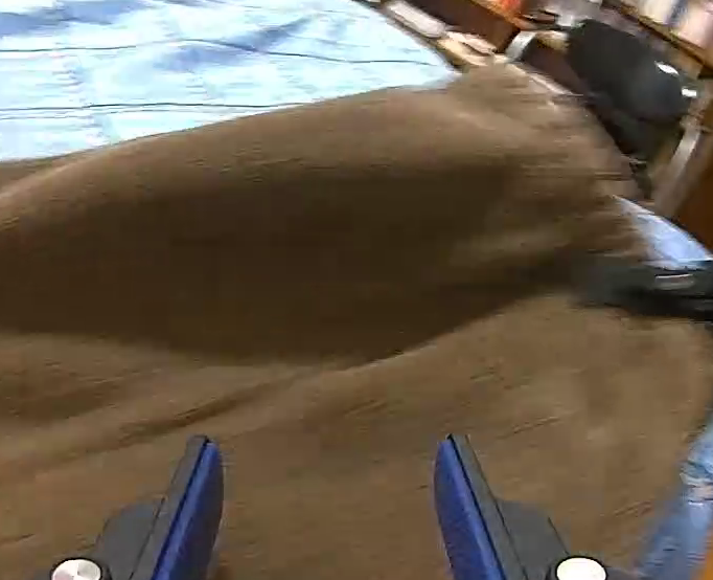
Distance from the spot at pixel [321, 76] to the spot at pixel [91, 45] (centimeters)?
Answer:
27.3cm
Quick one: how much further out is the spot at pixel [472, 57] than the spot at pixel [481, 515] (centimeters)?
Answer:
227.6cm
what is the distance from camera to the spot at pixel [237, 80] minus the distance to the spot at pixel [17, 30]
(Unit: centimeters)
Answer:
10.2cm
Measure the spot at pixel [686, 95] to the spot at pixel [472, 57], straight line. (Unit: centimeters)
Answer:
93.5cm
